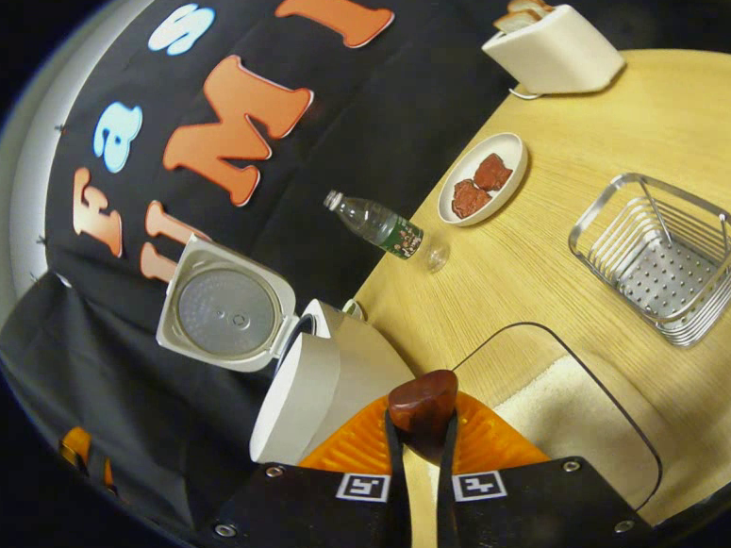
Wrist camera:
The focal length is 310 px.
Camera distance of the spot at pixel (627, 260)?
190 millimeters
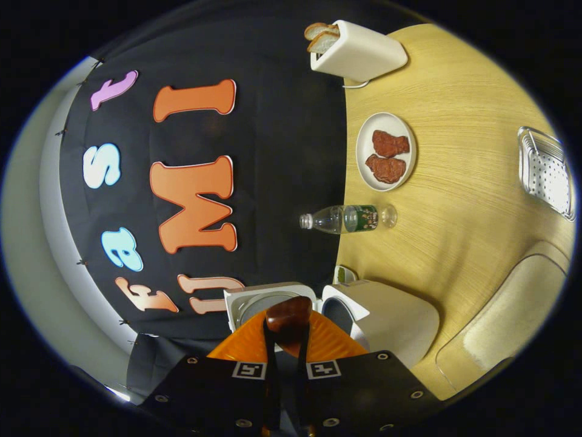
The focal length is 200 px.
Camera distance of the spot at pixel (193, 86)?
458 millimeters
